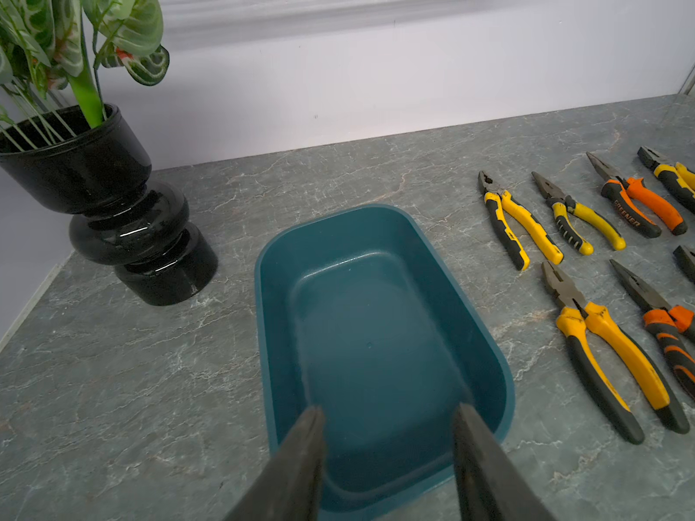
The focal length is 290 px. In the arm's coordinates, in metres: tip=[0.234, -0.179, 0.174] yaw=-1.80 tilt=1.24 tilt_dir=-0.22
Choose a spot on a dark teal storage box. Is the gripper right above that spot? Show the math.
Dark teal storage box: at (376, 342)
Where the gripper would land: (392, 497)
Offset right in the image ≈ -0.011 m
Offset up in the image ≈ 0.114 m
Image right, in the arm's axes = (cos(yaw), sin(yaw)) = (cos(-1.80), sin(-1.80)) = (-0.227, -0.974)
Image up, in the arm's axes = (-sin(yaw), cos(yaw)) = (0.974, -0.227)
Move = offset right * image right + offset up * image up = -0.011 * (-0.227, -0.974) + 0.114 * (0.974, -0.227) = (0.114, -0.015) m
Goal = tip + move = (0.234, -0.179) + (0.114, -0.015) = (0.348, -0.194) m
Length of the move = sqrt(0.114^2 + (-0.015)^2) = 0.115 m
Lined up (within 0.02 m)? 0.115 >= 0.02, so no
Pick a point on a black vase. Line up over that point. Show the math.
Black vase: at (133, 230)
Where the gripper would land: (392, 497)
Offset right in the image ≈ -0.243 m
Offset up in the image ≈ 0.185 m
Image right, in the arm's axes = (cos(yaw), sin(yaw)) = (cos(-1.80), sin(-1.80)) = (-0.227, -0.974)
Image up, in the arm's axes = (-sin(yaw), cos(yaw)) = (0.974, -0.227)
Move = offset right * image right + offset up * image up = -0.243 * (-0.227, -0.974) + 0.185 * (0.974, -0.227) = (0.235, 0.195) m
Goal = tip + move = (0.234, -0.179) + (0.235, 0.195) = (0.469, 0.016) m
Length of the move = sqrt(0.235^2 + 0.195^2) = 0.305 m
Lined up to begin with (within 0.02 m)? 0.305 >= 0.02, so no
